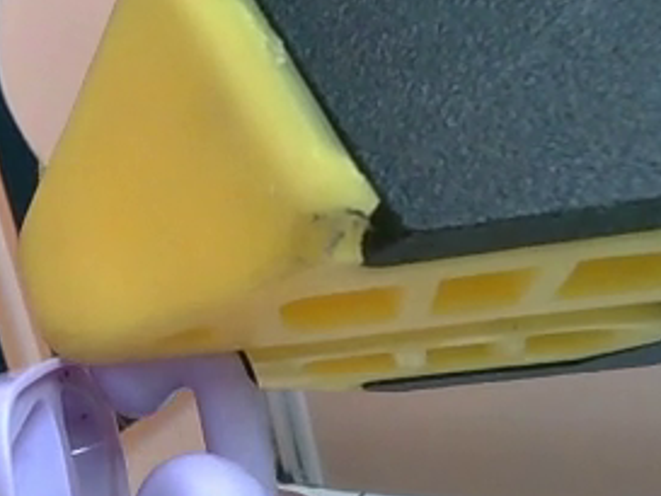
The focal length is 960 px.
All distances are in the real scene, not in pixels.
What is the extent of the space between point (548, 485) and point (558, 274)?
2.529ft

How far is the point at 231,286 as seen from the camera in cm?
7.4

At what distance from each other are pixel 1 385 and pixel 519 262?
0.136 feet

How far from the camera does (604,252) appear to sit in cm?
7.3

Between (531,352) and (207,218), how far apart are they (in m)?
0.050

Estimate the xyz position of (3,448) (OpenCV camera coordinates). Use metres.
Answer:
(-0.025, 0.015, 0.069)

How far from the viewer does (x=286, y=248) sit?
69mm

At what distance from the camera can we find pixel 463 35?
0.069 m

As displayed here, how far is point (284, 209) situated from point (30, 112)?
26.00 inches

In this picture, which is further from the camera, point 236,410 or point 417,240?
point 236,410

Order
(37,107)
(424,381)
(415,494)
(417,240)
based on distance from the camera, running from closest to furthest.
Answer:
(417,240)
(424,381)
(37,107)
(415,494)

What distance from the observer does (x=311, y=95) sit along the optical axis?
0.070 metres

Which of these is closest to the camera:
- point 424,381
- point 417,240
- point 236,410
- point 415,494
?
point 417,240

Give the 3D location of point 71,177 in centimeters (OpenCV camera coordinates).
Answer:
(-2.4, -0.6, 8.5)

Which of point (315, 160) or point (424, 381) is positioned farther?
point (424, 381)

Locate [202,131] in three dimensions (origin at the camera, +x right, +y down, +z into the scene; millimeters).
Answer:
(-10, -9, 74)

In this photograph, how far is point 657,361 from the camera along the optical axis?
0.121 metres

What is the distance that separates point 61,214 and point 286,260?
2.7 cm

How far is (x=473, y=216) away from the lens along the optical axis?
0.216 ft

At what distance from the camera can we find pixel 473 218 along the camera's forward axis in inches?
2.59

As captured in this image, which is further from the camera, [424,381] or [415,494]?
[415,494]

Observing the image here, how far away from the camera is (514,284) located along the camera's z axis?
0.270 feet
